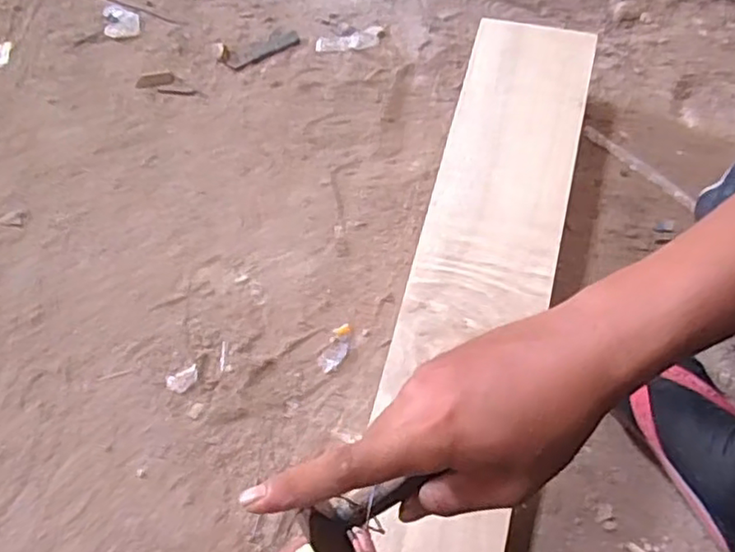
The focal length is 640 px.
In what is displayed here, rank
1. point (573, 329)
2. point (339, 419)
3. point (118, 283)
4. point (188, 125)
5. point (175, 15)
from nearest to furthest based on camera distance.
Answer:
point (573, 329) → point (339, 419) → point (118, 283) → point (188, 125) → point (175, 15)

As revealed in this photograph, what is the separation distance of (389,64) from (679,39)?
1.269ft

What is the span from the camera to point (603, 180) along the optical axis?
75.8 cm

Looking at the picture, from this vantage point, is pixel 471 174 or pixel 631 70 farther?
pixel 631 70

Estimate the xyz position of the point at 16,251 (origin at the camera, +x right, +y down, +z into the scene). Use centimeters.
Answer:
(-40.7, -2.8, 74.2)

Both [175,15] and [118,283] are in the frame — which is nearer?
[118,283]

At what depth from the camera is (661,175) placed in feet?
2.46

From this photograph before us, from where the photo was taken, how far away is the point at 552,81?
0.72m

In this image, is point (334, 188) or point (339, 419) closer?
point (339, 419)

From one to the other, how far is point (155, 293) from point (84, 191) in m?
0.18

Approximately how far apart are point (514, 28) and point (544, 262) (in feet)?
0.99

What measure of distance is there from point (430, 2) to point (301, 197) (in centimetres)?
36.5

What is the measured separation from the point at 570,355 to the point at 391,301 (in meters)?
0.40

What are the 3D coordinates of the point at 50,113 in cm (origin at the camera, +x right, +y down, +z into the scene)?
(-41.8, -21.5, 84.5)

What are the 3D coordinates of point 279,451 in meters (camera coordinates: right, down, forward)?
(-0.086, 0.172, 0.626)

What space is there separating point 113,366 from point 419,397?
46.9 cm

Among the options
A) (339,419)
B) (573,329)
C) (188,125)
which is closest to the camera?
(573,329)

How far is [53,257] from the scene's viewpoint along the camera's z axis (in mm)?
736

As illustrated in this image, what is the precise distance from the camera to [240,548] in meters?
0.58

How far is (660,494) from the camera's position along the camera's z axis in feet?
1.94

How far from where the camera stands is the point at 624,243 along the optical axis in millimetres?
714

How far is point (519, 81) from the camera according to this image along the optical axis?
2.380ft

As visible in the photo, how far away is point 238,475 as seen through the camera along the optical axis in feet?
2.03
